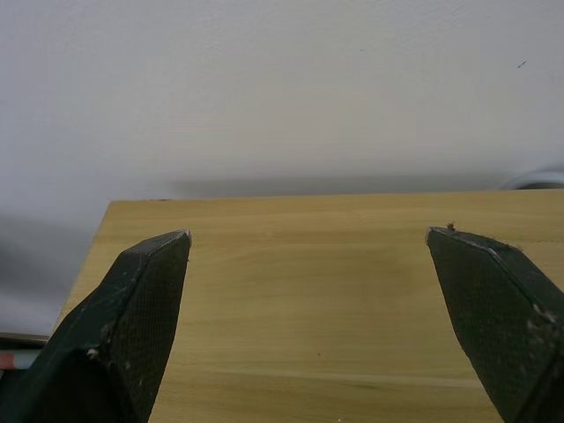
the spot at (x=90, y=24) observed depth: 0.262 meters.
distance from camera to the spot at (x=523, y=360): 0.063 meters.
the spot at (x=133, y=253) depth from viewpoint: 0.077 meters.
